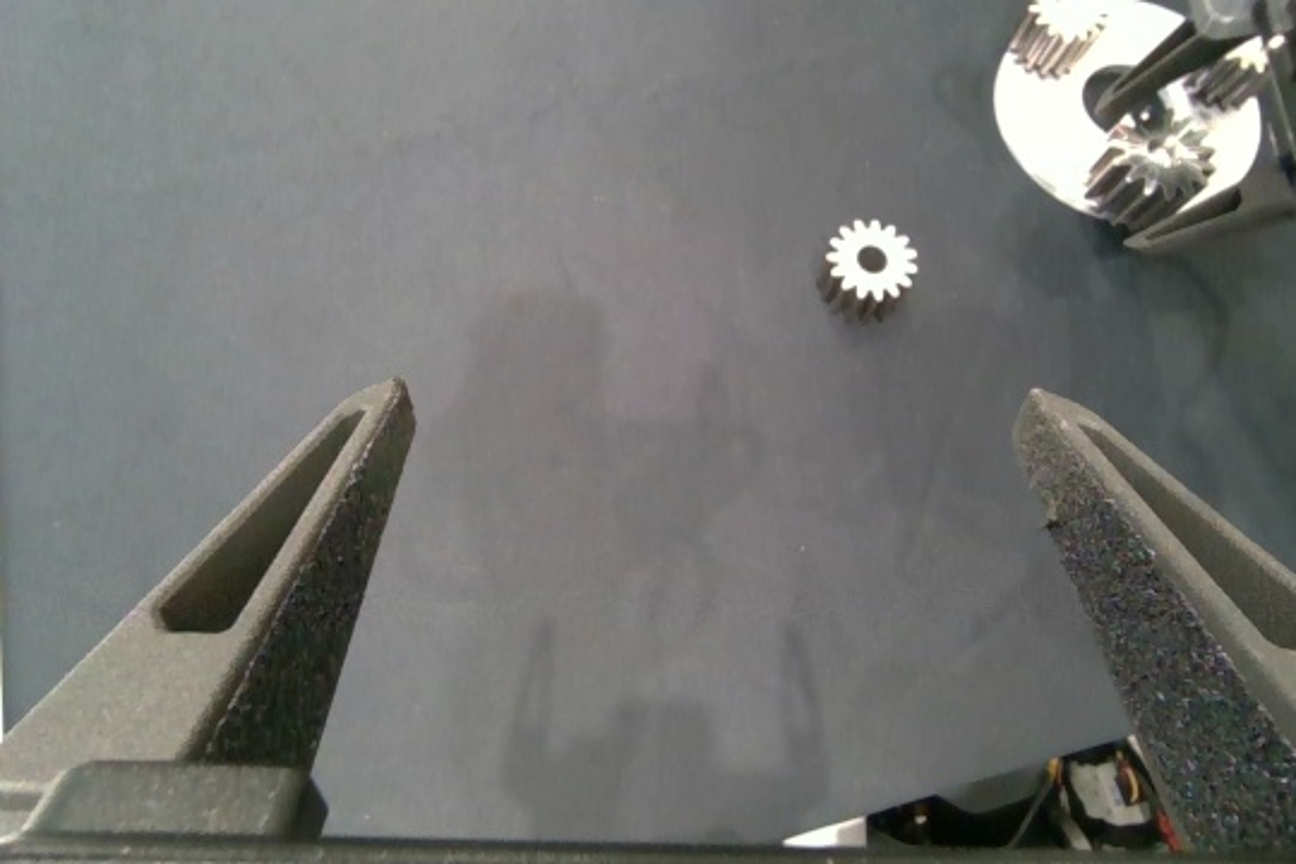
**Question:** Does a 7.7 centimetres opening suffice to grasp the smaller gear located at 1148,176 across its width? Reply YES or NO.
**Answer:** YES.

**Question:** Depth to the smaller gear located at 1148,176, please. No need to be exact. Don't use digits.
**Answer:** Thirty-seven centimetres.

